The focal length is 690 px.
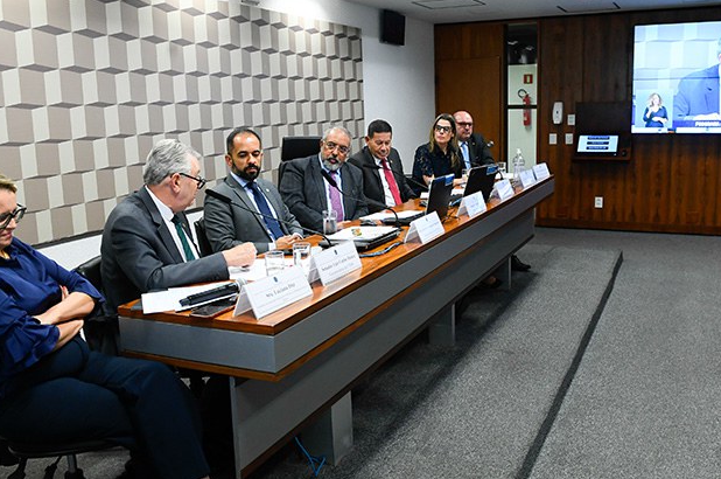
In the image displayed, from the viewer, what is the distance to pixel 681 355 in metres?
3.69

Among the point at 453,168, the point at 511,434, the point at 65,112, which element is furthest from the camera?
the point at 453,168

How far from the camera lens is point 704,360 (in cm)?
362

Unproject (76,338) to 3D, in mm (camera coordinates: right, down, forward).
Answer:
(-867, 300, 2161)

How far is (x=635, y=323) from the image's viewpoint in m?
4.24

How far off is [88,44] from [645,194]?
229 inches

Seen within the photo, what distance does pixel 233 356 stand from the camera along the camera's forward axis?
202 cm

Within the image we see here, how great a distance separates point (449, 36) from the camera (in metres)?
7.92

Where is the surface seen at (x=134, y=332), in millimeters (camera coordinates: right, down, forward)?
(-702, 288, 2194)

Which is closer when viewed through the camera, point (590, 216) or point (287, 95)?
point (287, 95)

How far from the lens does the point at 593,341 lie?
393cm

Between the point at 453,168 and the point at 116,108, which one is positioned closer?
the point at 116,108

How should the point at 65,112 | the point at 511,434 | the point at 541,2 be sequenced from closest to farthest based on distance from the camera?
the point at 511,434 → the point at 65,112 → the point at 541,2

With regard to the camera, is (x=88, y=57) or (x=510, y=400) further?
(x=88, y=57)

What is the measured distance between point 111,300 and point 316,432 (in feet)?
2.91

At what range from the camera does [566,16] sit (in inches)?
289

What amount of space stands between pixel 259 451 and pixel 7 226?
995 millimetres

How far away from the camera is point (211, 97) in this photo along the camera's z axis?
15.0 ft

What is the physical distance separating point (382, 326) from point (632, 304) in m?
2.54

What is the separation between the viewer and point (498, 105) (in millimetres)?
7763

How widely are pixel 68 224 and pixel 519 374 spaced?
245 cm

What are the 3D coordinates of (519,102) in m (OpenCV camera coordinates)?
(2.03, -1.74, 8.62)

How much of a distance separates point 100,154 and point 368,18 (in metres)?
3.44
